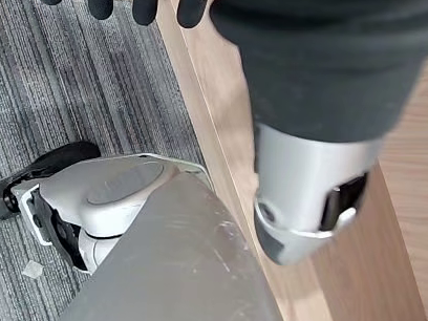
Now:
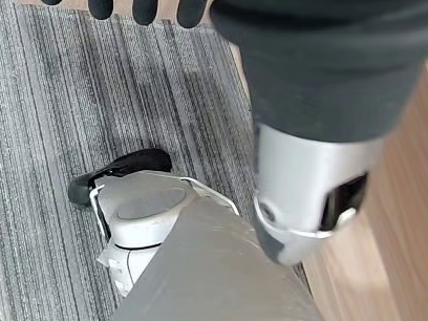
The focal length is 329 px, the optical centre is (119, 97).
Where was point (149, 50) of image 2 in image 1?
[69, 29]
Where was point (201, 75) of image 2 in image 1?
[129, 54]
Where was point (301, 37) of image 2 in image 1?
on the gripper
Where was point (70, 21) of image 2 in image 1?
out of view
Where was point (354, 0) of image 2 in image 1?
on the gripper
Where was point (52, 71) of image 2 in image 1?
out of view
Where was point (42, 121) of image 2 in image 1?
out of view
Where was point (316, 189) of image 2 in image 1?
on the gripper
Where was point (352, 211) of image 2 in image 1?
on the gripper
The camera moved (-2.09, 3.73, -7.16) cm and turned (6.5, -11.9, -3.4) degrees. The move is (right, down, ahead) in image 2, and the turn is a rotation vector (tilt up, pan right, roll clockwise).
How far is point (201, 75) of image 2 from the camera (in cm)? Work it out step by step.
In image 1: (129, 54)
Lens distortion: small
Without the rotation = (129, 54) rotated by (-6.5, 11.9, 3.4) degrees = (200, 94)
Shift in y = 94 - 75 = 19 px
Pixels from centre = 94 - 97 = -3 px
Depth = (focal length × move down - pixels from centre × move ahead) / shift = (329 × 3.73 - (-3) × (-7.16)) / 19 = (1227.17 - 21.48) / 19 = 1205.69 / 19 = 63.5 cm
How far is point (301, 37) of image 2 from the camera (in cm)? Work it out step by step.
In image 1: it moves with the camera, so can't triangulate
Depth ≈ 5.0 cm
